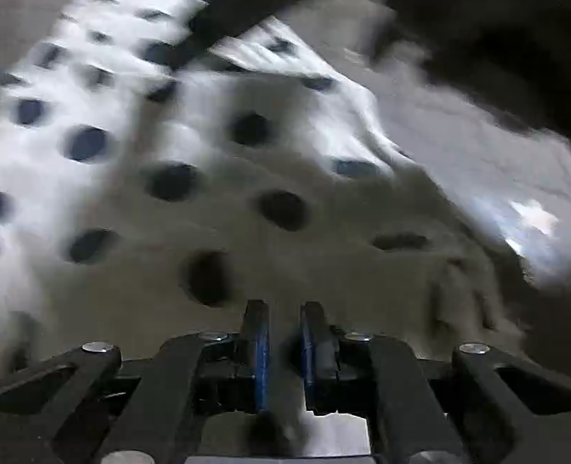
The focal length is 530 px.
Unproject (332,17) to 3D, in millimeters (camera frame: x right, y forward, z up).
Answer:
(36, 369, 159)

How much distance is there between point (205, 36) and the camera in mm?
186

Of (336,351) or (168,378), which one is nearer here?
(168,378)

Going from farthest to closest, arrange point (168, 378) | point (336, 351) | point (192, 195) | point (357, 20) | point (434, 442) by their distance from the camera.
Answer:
point (357, 20) > point (192, 195) > point (336, 351) > point (168, 378) > point (434, 442)

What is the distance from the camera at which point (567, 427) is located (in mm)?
65

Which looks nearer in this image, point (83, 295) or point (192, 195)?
point (83, 295)

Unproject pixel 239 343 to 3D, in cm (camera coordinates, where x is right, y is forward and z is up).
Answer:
(-1.0, 10.9, -2.4)

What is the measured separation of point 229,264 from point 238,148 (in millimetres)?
72

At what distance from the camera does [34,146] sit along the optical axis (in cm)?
21.5

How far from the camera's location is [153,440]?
0.229ft

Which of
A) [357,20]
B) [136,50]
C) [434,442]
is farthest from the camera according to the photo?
[357,20]

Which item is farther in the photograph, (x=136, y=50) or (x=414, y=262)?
(x=136, y=50)

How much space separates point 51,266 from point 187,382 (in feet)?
0.370

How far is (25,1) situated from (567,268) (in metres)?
0.413

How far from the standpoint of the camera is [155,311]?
0.561ft

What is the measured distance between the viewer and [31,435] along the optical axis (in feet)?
0.218

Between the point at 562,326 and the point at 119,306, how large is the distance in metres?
0.170

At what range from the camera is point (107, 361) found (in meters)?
0.092

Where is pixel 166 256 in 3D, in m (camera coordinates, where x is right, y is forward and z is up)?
(-0.043, 0.186, -0.009)

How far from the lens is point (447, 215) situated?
8.91 inches

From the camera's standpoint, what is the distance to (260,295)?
0.179 metres

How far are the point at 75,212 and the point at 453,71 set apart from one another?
155 millimetres

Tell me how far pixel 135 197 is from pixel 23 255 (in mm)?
51
